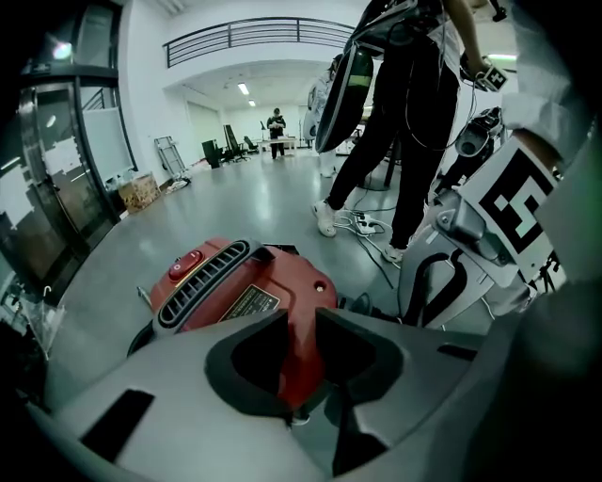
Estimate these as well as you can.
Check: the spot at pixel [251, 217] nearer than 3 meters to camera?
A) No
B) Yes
B)
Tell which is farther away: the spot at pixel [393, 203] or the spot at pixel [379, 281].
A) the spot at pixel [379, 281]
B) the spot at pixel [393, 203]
B)
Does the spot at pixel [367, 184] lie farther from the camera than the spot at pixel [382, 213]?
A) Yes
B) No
A)
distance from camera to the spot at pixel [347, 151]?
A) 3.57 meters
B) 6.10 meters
A)
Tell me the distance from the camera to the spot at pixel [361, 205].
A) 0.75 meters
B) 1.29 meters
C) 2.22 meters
B)
